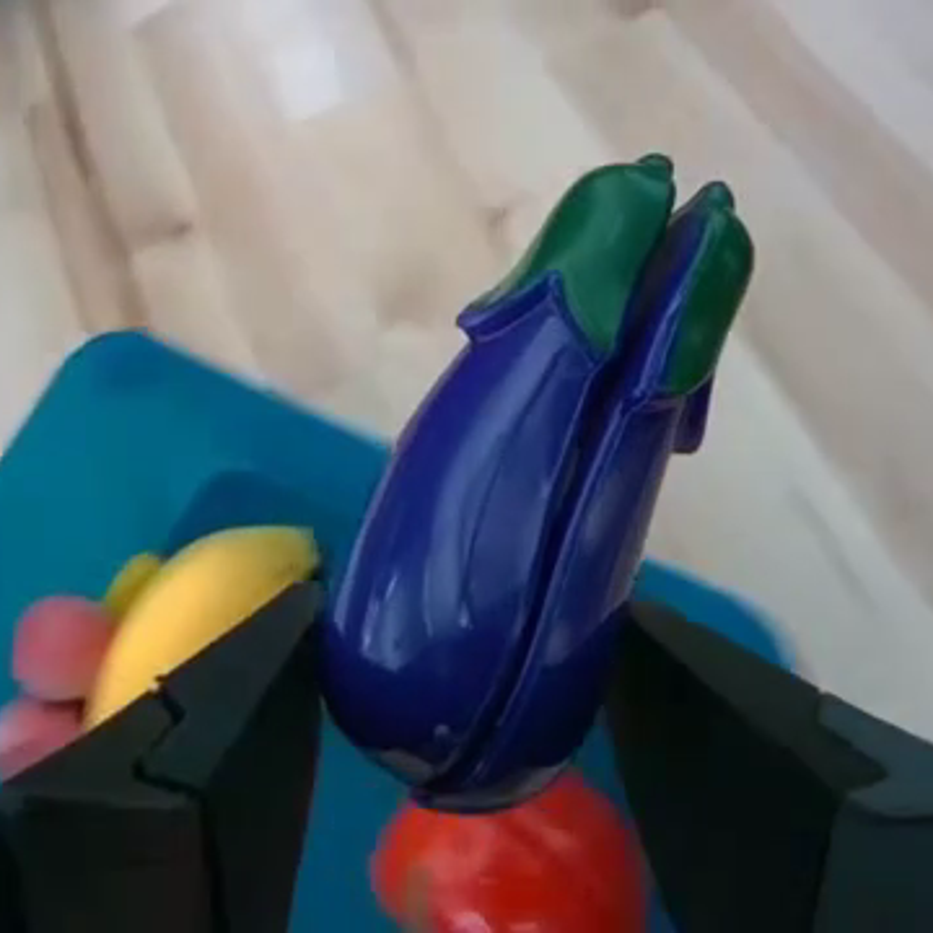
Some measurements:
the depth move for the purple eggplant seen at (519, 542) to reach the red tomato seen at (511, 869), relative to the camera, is farther
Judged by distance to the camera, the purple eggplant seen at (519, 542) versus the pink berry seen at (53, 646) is closer.
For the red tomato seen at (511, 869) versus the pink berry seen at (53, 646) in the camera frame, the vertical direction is down.
